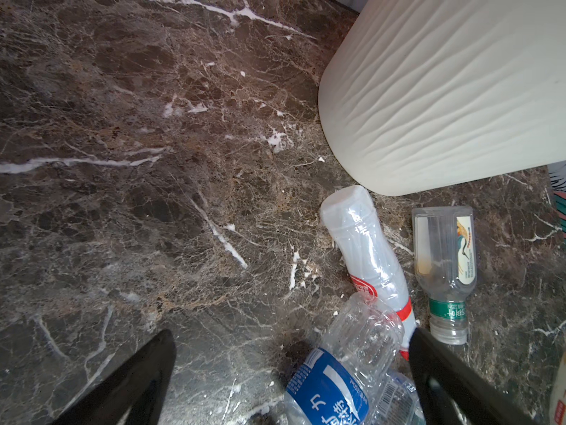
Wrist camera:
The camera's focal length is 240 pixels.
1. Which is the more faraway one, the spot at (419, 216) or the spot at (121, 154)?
The spot at (419, 216)
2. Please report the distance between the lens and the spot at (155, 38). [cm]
25.1 cm
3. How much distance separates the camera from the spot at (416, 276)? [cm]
32.3 cm
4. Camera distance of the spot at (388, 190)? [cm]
30.7 cm
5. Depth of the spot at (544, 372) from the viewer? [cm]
40.7 cm
